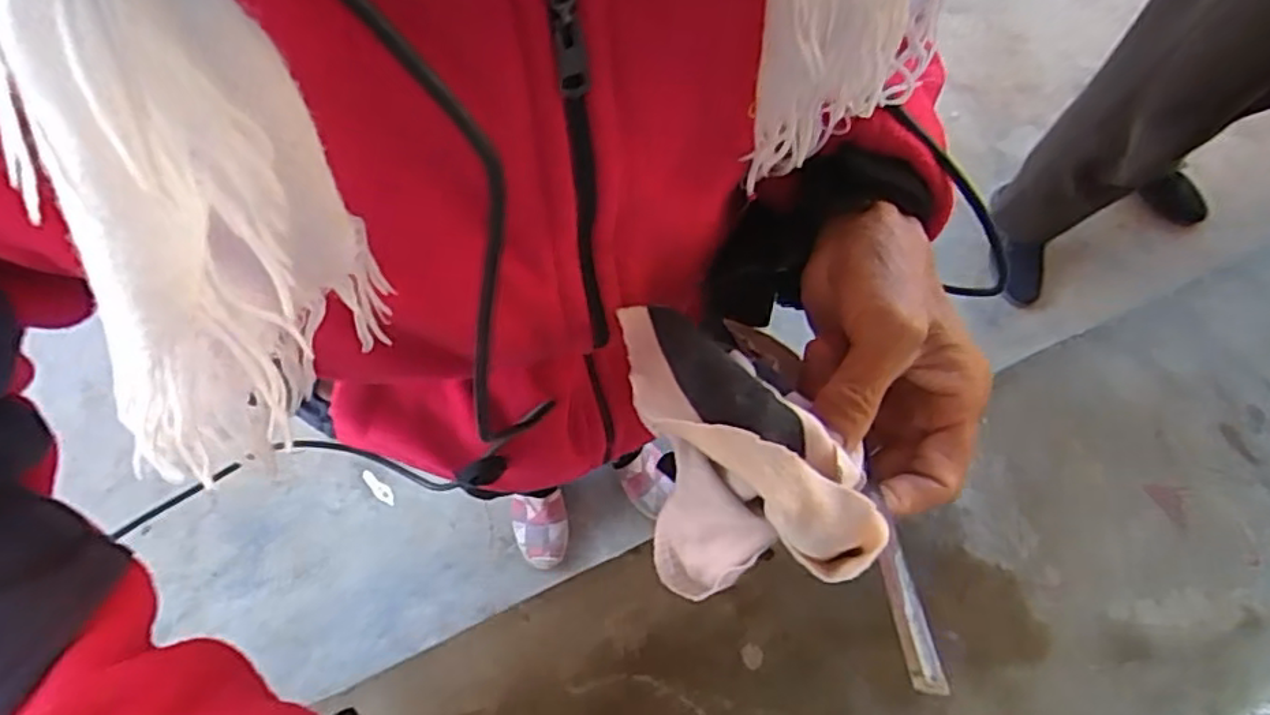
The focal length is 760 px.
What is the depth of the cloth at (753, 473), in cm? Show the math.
Edges: (657, 307), (700, 601)
Real size ≈ 10.2 cm
Size in pixels = √((700 − 657)² + (601 − 307)²) = 297 px
Distance from the camera = focal length × real size / size in pixels = 760 × 10.2 / 297 = 26.1 cm
